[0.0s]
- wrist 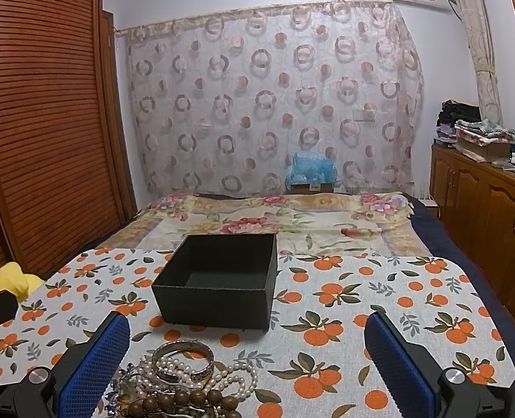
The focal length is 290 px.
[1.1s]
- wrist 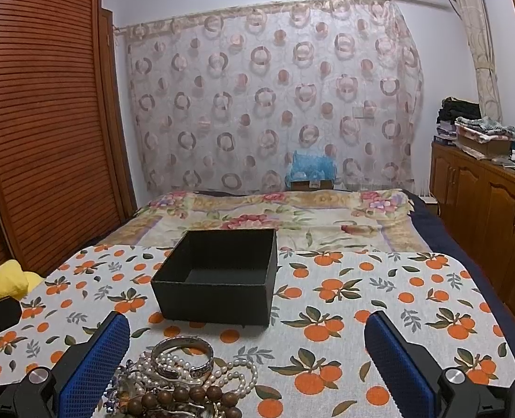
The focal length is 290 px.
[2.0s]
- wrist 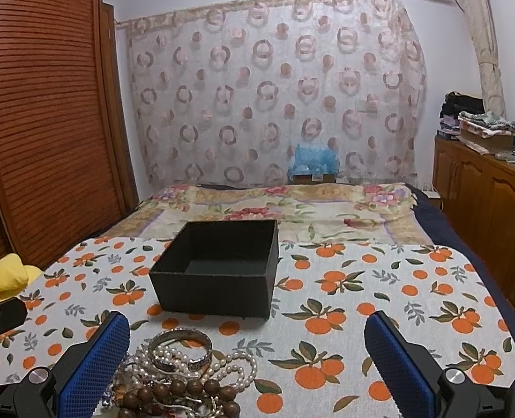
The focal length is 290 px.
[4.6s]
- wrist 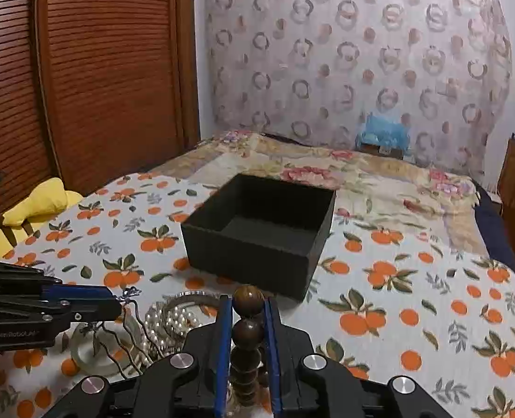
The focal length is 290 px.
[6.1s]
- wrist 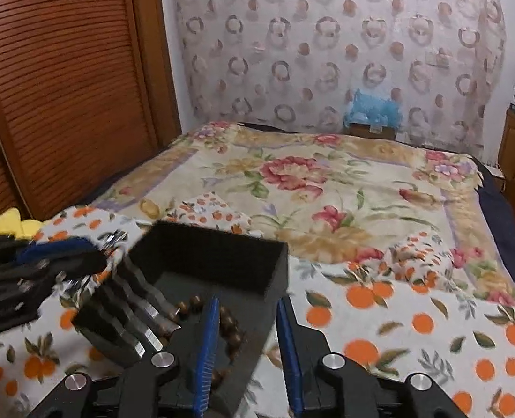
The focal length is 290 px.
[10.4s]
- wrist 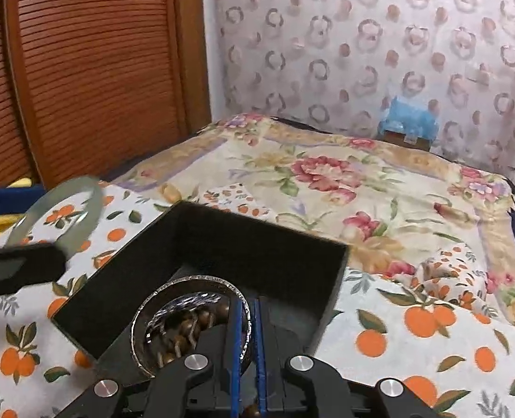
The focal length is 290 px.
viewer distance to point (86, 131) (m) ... 0.9
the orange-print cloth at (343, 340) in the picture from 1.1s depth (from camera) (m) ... 0.3
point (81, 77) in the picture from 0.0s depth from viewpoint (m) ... 1.1
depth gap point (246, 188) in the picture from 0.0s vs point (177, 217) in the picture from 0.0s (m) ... 0.9
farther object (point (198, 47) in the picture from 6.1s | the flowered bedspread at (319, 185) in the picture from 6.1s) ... point (198, 47) in the picture from 6.1s
